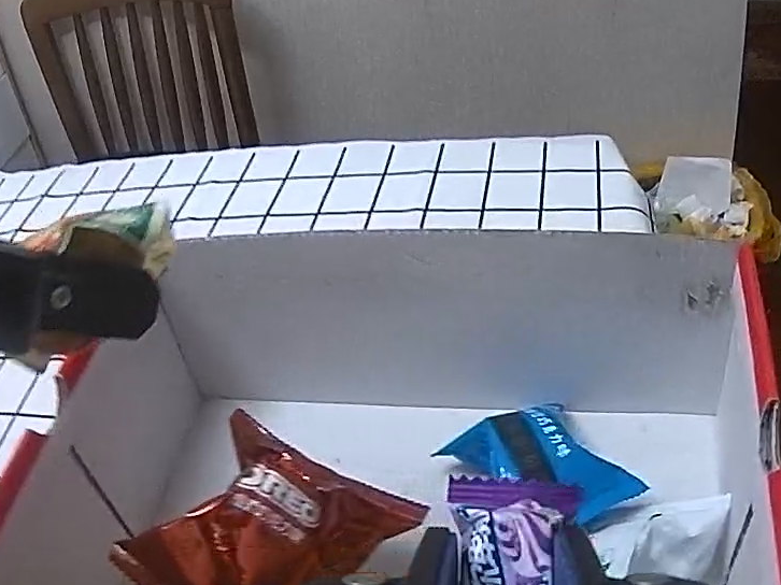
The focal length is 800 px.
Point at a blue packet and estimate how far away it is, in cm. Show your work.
Location: (545, 454)
Endpoints: (477, 421), (635, 498)
Size in the image = sqrt((635 - 477)^2 + (498 - 421)^2) = 176 px
Actual size ≈ 7.2 cm
Distance = focal length * actual size / size in the image = 800 * 7.2 / 176 = 32.7 cm
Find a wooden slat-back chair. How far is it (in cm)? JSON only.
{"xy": [141, 55], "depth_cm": 113.5}
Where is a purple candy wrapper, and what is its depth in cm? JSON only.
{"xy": [508, 576], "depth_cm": 12.8}
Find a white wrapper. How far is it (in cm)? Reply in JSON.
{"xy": [673, 536], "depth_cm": 29.2}
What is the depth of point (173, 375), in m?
0.372
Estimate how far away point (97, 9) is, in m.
1.064
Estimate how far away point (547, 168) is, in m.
0.539
